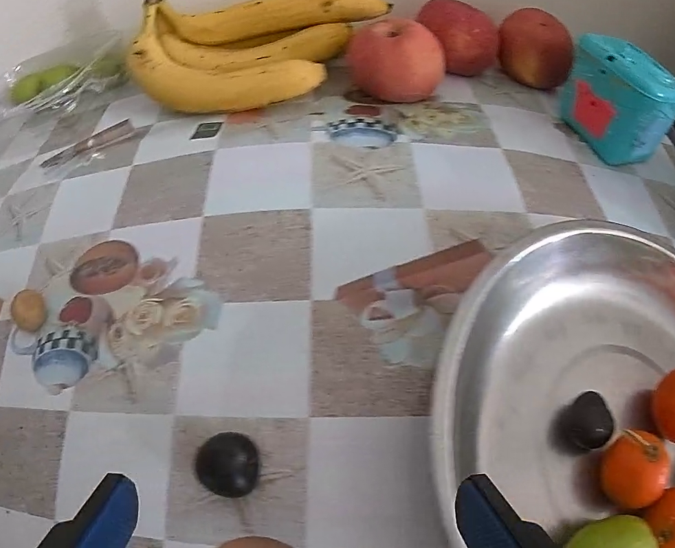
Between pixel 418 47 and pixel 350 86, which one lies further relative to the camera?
pixel 350 86

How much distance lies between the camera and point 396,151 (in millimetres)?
279

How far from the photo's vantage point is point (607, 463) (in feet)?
0.494

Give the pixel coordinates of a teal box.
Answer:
(619, 97)

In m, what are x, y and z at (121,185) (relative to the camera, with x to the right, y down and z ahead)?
(-0.154, -0.072, 0.277)

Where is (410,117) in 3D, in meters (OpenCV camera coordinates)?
(0.057, -0.121, 0.303)

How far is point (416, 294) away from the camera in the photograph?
0.718ft

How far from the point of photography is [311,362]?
200 millimetres

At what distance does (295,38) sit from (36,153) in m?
0.266

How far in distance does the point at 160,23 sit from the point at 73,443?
1.128 feet

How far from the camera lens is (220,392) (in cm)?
19.3

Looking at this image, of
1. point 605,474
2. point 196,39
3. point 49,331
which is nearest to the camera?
point 605,474

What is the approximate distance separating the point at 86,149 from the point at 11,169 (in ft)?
0.327

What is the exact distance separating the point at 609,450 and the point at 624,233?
121 millimetres

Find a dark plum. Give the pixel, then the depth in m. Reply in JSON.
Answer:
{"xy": [227, 465], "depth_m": 0.154}

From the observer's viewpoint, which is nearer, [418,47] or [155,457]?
[155,457]

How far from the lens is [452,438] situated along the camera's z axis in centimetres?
15.0

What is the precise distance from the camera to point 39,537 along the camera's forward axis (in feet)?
0.481

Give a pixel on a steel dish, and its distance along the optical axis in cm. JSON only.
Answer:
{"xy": [523, 331], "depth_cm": 20.2}

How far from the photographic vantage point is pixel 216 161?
0.919 ft
